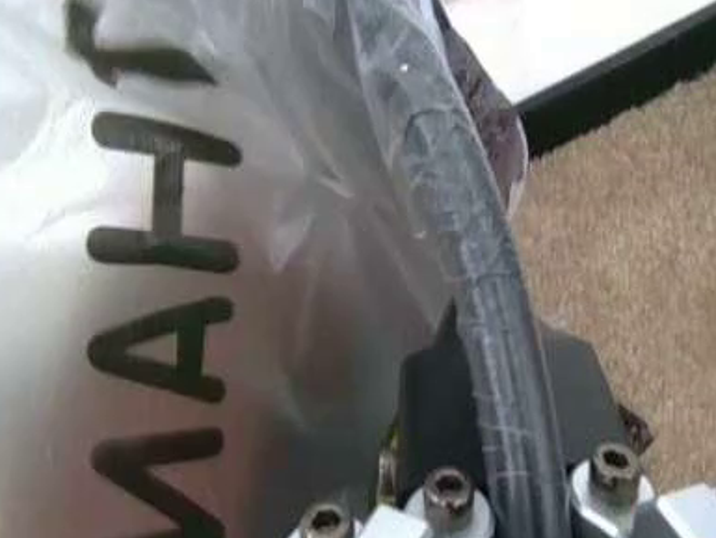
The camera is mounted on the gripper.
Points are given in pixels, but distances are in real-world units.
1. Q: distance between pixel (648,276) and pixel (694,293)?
Around 0.036m.
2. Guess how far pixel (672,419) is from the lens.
Around 0.398m.
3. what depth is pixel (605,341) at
Around 0.446m.
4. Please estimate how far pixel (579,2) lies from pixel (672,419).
Around 0.252m.
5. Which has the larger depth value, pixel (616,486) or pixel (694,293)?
Pixel (694,293).
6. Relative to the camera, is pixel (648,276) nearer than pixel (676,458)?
Nope.
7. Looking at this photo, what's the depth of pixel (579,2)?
Around 0.473m.
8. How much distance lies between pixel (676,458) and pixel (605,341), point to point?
Around 0.086m.
